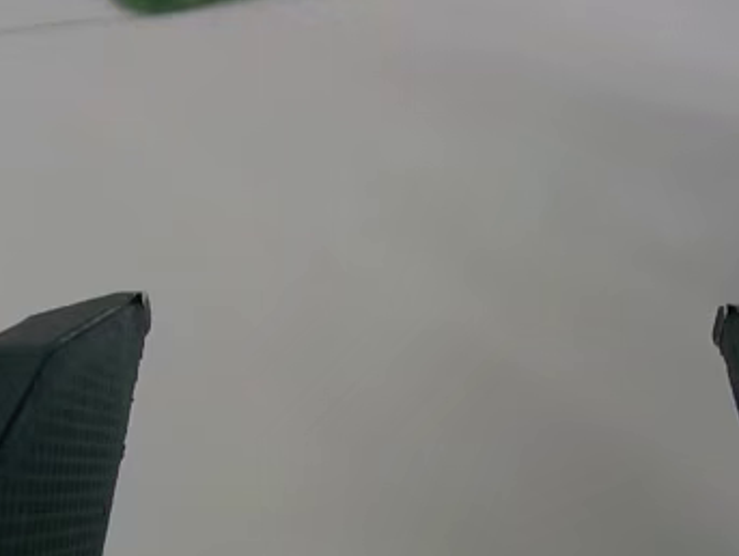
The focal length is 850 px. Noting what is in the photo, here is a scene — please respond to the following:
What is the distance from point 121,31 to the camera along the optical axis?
0.315 metres

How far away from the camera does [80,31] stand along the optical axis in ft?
1.023

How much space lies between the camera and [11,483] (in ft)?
0.215

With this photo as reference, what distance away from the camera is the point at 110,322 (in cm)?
9.1
